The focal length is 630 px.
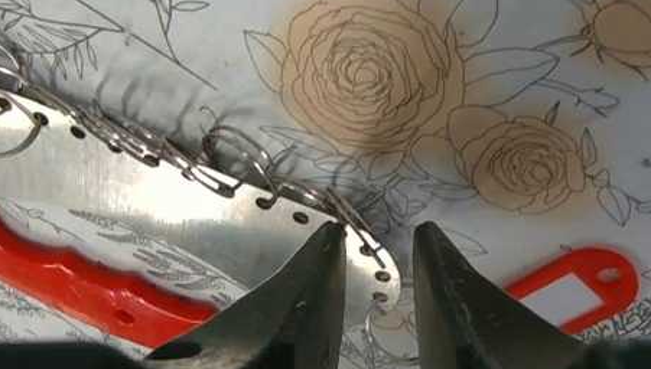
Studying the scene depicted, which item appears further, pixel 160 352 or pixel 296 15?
pixel 296 15

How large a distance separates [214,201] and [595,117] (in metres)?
0.095

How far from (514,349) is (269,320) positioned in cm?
3.3

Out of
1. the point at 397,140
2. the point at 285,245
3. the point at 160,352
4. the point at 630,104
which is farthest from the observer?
the point at 285,245

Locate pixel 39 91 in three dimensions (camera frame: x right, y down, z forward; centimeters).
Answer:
(-7.0, -2.3, 15.9)

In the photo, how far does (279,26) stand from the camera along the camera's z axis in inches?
5.29

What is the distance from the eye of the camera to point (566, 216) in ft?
0.470

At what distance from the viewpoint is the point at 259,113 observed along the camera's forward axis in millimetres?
150

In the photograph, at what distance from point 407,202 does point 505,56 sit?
4.6 centimetres

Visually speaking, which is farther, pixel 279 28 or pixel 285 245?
pixel 285 245

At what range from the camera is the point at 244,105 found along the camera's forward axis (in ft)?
0.493

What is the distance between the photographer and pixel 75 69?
158 millimetres

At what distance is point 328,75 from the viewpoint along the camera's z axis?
0.138 metres

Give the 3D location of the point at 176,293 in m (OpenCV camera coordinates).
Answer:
(-0.046, 0.034, 0.203)

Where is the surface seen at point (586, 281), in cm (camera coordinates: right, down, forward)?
(6.5, 2.4, 15.1)

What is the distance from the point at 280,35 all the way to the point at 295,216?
4.8 cm

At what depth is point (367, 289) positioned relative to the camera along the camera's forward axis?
0.171 m

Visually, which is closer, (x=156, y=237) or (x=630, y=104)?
(x=630, y=104)

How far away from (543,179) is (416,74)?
0.126 ft

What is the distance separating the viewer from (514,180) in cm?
14.1

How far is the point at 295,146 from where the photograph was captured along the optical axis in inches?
6.04

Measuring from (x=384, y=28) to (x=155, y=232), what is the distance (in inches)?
3.76

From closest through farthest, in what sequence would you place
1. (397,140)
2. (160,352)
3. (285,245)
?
(160,352) → (397,140) → (285,245)
